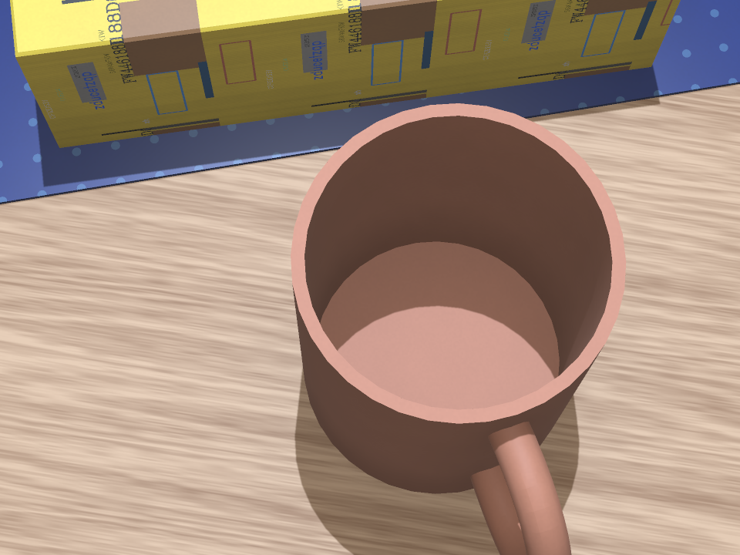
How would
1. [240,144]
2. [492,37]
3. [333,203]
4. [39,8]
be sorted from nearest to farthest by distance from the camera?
[333,203], [39,8], [492,37], [240,144]

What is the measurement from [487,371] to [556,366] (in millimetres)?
19

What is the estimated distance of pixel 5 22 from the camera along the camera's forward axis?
456mm

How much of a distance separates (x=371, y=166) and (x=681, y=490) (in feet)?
0.429

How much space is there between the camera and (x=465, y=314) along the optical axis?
0.430 m

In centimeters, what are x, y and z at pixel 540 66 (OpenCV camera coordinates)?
(4.8, -6.0, 44.1)

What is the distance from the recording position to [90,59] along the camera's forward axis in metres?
0.394

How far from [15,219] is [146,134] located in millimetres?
44

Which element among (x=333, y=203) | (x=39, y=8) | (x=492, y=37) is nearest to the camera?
(x=333, y=203)

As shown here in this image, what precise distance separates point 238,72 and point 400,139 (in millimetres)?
75

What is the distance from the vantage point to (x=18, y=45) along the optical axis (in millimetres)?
386

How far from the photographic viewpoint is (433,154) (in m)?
0.371

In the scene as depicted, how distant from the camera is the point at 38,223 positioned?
44.0 centimetres

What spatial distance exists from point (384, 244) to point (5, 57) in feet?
0.411

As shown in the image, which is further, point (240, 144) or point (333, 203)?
point (240, 144)

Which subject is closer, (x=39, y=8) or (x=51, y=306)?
(x=39, y=8)

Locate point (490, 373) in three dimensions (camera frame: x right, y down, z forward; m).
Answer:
(0.033, 0.026, 0.425)

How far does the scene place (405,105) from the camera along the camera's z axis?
0.450 meters

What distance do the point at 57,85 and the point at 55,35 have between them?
0.021 meters

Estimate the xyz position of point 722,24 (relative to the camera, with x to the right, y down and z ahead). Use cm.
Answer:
(10.4, -7.5, 45.9)

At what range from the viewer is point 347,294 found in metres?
0.431

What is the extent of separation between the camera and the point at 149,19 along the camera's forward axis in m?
0.389
